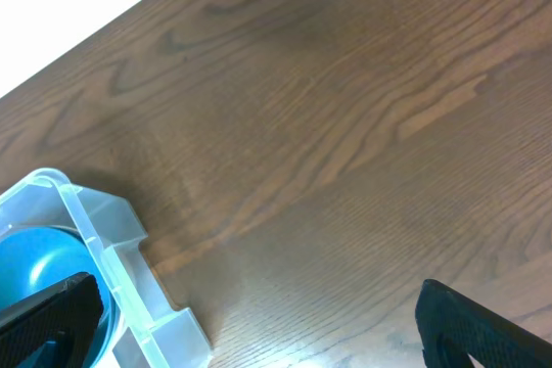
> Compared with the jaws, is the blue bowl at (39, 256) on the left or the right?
left
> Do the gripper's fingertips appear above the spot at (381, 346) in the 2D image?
yes
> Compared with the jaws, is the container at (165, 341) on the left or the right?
left
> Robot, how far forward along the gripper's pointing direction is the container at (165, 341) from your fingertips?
15 cm
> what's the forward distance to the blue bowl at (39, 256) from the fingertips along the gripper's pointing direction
24 cm
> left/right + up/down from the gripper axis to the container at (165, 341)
9 cm to the left, then 20 cm down
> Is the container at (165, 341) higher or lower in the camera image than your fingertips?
lower
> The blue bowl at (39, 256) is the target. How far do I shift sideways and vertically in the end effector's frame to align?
26 cm to the left, then 17 cm down
